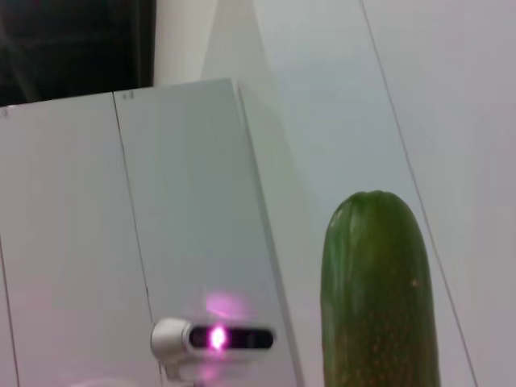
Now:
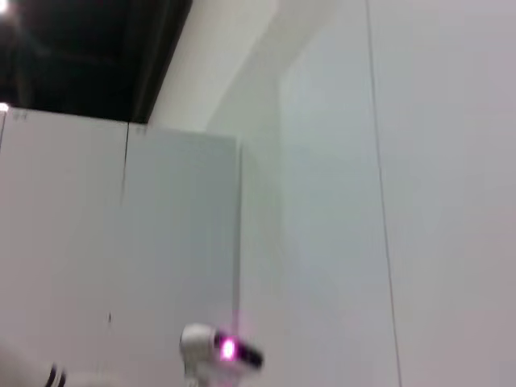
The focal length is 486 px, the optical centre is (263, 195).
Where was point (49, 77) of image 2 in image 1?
[46, 66]
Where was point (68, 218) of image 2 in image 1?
[78, 208]
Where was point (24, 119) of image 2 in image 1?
[5, 115]
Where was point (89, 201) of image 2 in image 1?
[93, 186]
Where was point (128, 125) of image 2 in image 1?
[113, 93]
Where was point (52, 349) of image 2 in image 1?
[99, 343]
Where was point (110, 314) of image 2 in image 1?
[146, 295]
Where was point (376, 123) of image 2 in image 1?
[366, 12]
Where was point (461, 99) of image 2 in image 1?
out of view
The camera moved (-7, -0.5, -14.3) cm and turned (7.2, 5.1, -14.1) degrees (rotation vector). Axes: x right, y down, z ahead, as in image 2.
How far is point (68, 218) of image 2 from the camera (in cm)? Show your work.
Same point in image 1: (78, 208)
Lens distortion: small
Without the rotation = (78, 208) rotated by (-7.2, -5.1, 14.1) degrees = (21, 217)
Parallax in x = 21 - 68 = -47 px
Pixels from centre = 21 - 263 = -242 px
Depth = (focal length * move right - pixels from centre * move ahead) / parallax = (486 * (-7) - (-242) * (-14.3)) / (-47) = (-3402 - 3460.6) / (-47) = -6862.6 / (-47) = 146.0 cm
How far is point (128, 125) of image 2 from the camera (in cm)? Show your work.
Same point in image 1: (113, 93)
Lens distortion: small
Without the rotation = (113, 93) rotated by (-7.2, -5.1, 14.1) degrees = (91, 114)
Parallax in x = 91 - 128 = -37 px
Pixels from centre = 91 - 263 = -172 px
Depth = (focal length * move right - pixels from centre * move ahead) / parallax = (486 * (-7) - (-172) * (-14.3)) / (-37) = (-3402 - 2459.6) / (-37) = -5861.6 / (-37) = 158.4 cm
